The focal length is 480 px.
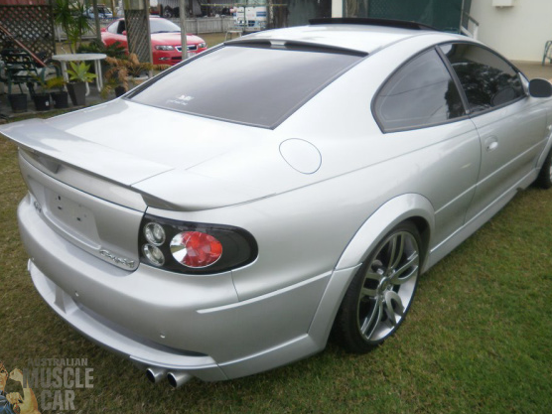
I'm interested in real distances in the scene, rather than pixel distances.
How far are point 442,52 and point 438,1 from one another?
1075cm

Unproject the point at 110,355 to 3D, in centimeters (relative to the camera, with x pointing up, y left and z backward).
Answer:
(-73, 81, -241)

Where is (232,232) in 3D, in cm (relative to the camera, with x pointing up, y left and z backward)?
(-9, 15, -166)

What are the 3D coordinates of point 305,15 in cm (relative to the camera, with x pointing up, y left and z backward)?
(771, -118, -1931)

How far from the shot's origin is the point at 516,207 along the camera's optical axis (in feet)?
13.2

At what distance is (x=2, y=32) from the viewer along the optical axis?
32.0 feet

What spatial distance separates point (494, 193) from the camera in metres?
3.24

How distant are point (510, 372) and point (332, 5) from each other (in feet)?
53.4

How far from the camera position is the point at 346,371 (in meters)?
2.27

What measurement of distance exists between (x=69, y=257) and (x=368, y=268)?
4.12 ft

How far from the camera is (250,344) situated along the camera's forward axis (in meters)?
1.82

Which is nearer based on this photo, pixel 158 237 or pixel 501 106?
pixel 158 237

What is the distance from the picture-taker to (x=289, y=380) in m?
2.22

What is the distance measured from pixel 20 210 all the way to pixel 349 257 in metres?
1.66

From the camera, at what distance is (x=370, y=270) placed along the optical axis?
2.27 meters

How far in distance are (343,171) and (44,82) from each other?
7.19 m

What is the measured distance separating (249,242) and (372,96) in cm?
104

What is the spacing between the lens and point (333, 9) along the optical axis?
16198 mm

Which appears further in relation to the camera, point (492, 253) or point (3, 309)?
point (492, 253)

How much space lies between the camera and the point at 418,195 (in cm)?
232

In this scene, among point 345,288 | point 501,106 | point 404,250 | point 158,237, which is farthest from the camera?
point 501,106

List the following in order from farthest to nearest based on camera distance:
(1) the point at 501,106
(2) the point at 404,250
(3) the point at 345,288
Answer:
(1) the point at 501,106 → (2) the point at 404,250 → (3) the point at 345,288

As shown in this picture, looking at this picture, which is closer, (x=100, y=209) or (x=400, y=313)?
(x=100, y=209)
